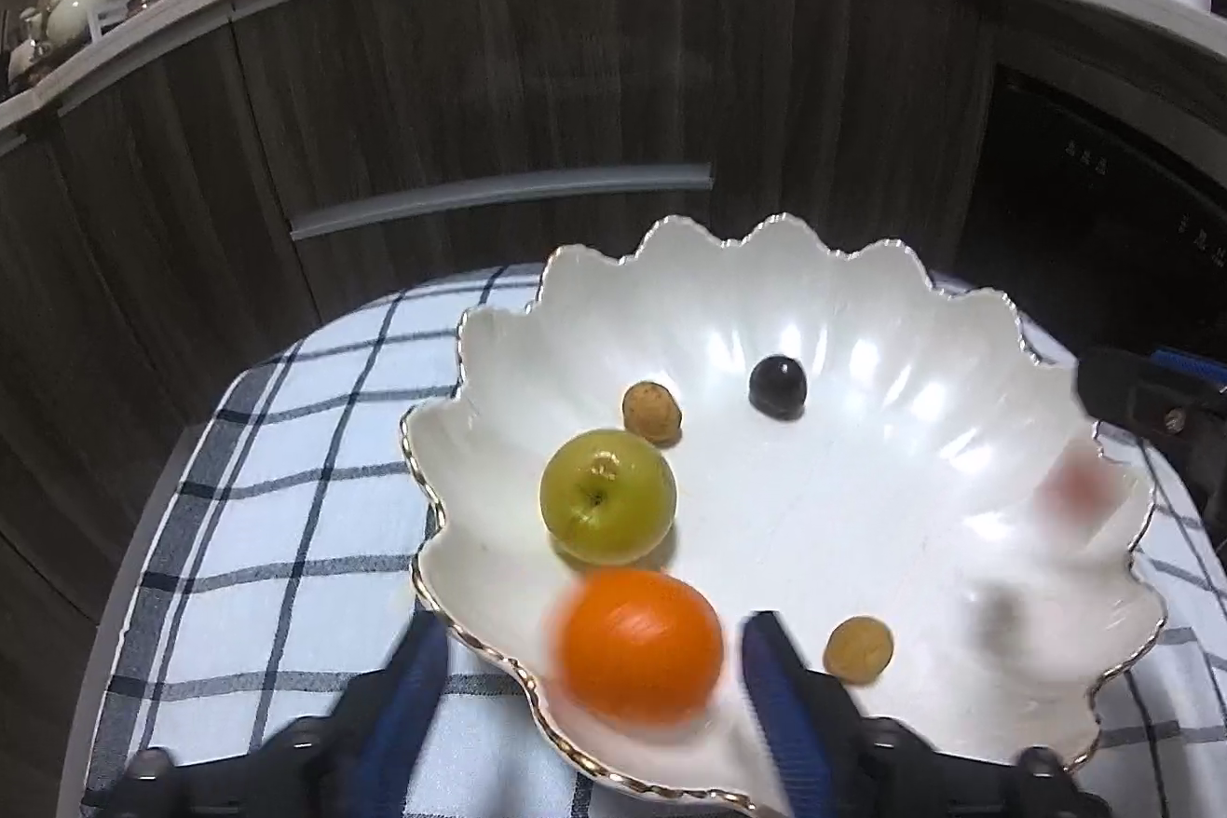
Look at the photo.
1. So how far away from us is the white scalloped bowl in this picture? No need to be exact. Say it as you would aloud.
Two hundred twenty-seven millimetres.
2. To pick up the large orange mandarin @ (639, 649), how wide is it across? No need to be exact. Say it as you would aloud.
Forty-five millimetres.
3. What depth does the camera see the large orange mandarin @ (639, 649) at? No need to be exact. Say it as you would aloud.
One hundred thirty-eight millimetres.
